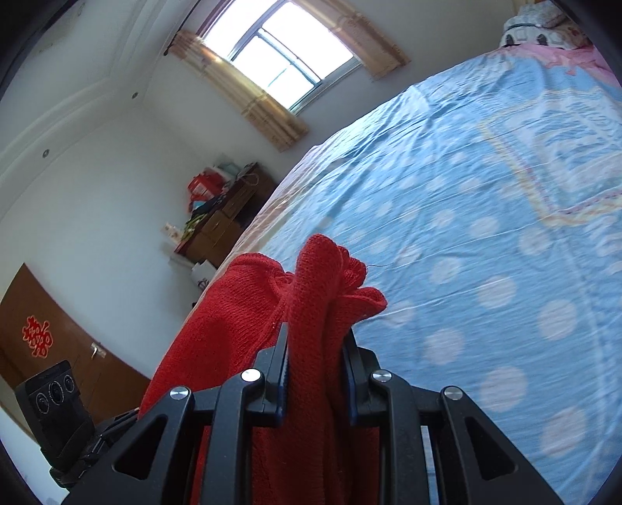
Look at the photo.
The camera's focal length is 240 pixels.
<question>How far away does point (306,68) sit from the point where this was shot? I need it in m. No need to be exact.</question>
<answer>1.58</answer>
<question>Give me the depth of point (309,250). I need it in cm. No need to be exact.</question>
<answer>11</answer>
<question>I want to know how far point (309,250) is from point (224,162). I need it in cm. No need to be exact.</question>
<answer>287</answer>
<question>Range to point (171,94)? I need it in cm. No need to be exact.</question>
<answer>192</answer>
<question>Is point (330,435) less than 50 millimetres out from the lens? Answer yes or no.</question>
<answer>No</answer>
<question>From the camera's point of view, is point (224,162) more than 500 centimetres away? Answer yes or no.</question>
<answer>No</answer>
